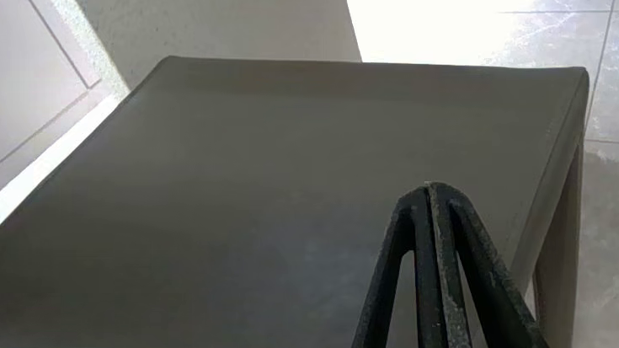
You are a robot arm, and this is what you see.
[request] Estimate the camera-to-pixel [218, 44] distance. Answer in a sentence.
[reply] The range from the camera to pixel [218, 44] is 88.8cm.
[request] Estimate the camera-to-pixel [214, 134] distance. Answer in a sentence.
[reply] The range from the camera to pixel [214, 134] is 44.9cm.
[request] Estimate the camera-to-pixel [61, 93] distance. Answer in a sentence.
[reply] The range from the camera to pixel [61, 93] is 187.0cm.
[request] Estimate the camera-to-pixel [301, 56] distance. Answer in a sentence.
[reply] The range from the camera to pixel [301, 56] is 108.5cm.
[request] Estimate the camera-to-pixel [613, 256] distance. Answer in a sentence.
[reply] The range from the camera to pixel [613, 256] is 90.2cm.
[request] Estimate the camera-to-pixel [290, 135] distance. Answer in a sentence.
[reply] The range from the camera to pixel [290, 135] is 41.9cm.
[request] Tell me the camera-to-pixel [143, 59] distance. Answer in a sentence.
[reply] The camera sees pixel [143, 59] at a depth of 77.2cm.
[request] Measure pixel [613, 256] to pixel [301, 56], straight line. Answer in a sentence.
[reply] The actual distance between pixel [613, 256] and pixel [301, 56] is close to 69.3cm.
